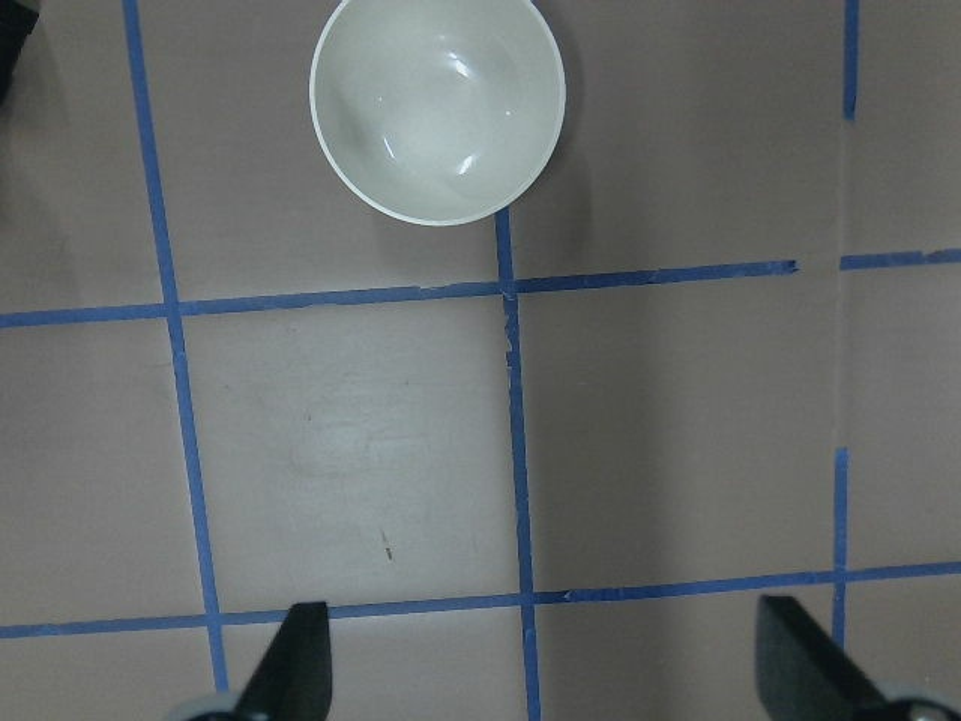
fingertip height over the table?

around 34.7cm

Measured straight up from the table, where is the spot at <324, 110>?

around 5.4cm

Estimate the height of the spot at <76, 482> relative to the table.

around 0.0cm

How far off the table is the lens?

around 49.6cm

